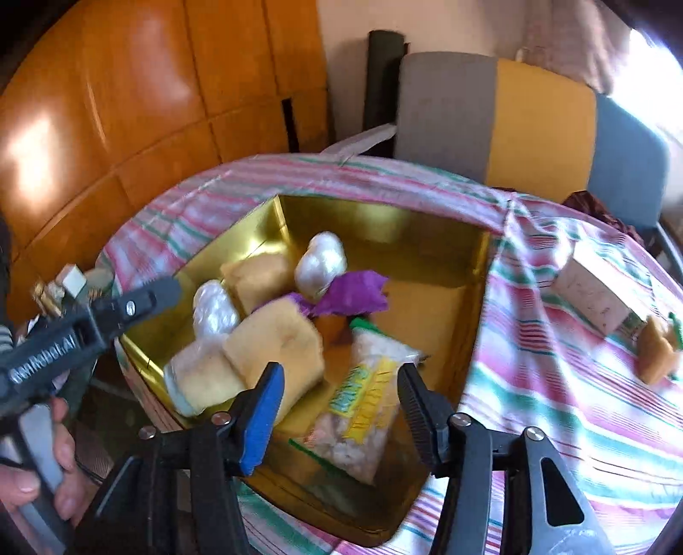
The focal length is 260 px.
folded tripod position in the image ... Not in this picture.
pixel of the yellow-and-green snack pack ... (363, 410)
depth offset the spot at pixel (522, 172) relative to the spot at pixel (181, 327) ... 40.2 cm.
